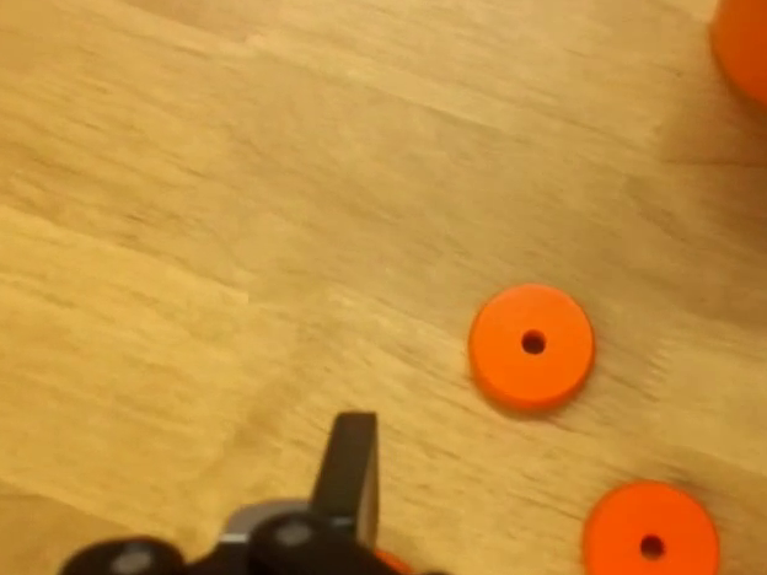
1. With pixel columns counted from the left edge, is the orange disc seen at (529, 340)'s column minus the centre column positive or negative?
positive
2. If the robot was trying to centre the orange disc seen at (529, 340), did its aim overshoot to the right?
no
